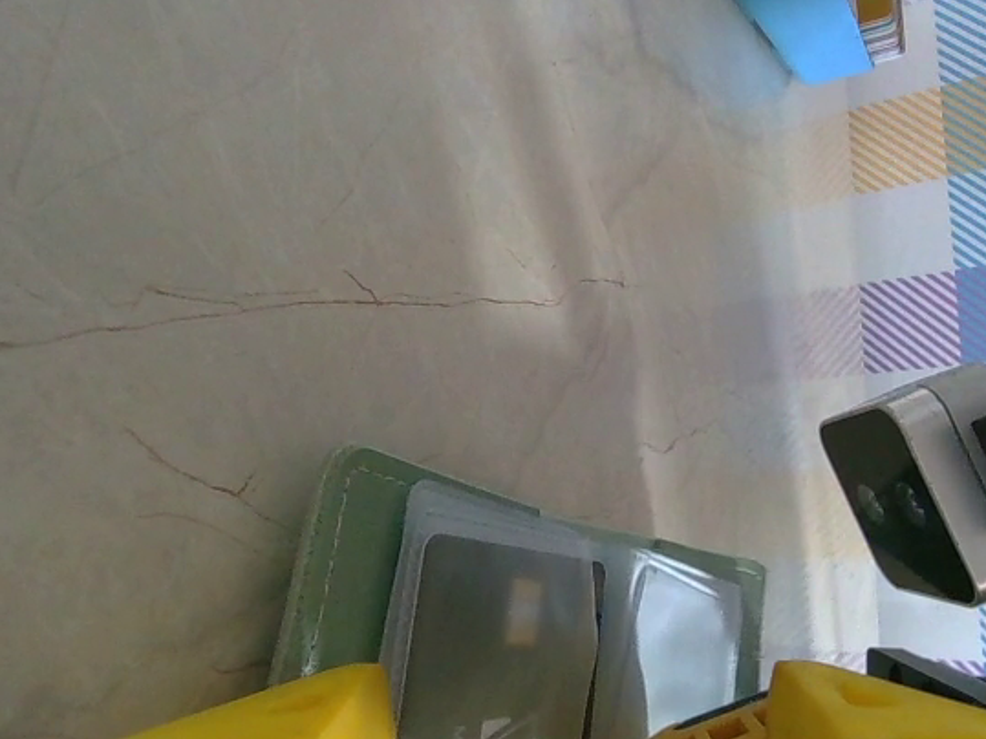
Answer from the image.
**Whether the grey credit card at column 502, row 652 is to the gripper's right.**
No.

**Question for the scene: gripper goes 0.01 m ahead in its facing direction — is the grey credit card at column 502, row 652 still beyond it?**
Yes.

